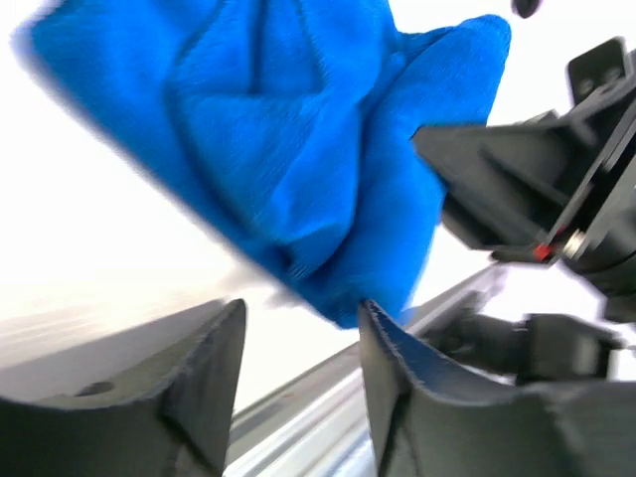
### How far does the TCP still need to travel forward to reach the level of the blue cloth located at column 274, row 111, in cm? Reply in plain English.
Counting only the direction the gripper points, the blue cloth located at column 274, row 111 is ahead of the jaw tips by 3.7 cm.

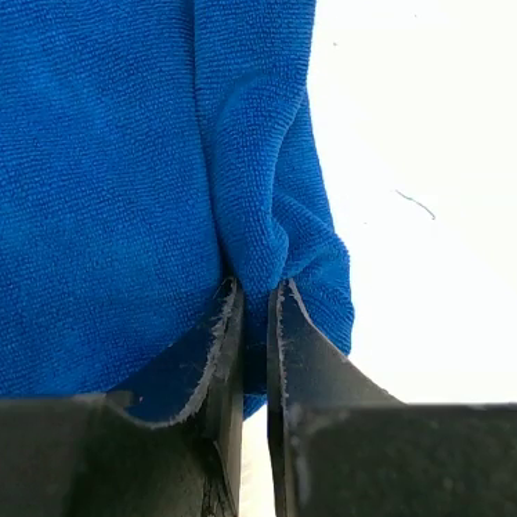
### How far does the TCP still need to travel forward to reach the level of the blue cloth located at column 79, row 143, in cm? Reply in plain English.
Counting only the direction the gripper points, the blue cloth located at column 79, row 143 is ahead of the jaw tips by 1.7 cm.

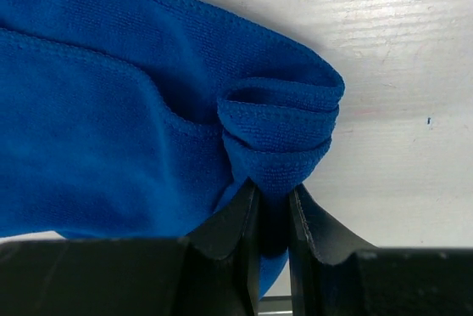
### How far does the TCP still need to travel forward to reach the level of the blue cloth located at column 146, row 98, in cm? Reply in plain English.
Counting only the direction the gripper points, the blue cloth located at column 146, row 98 is ahead of the jaw tips by 3.6 cm.

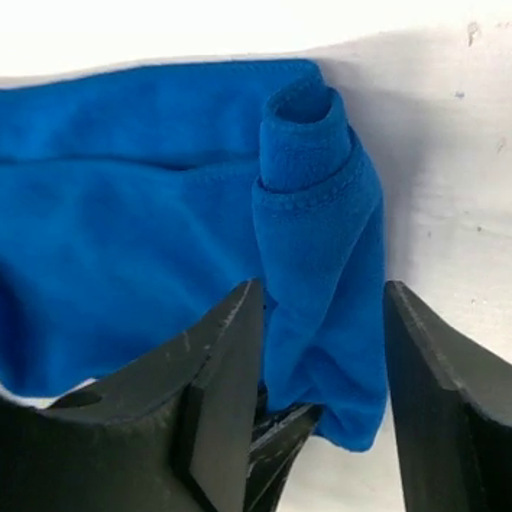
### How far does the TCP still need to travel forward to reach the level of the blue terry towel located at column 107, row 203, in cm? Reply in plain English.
Counting only the direction the gripper points, the blue terry towel located at column 107, row 203 is ahead of the jaw tips by 8.7 cm.

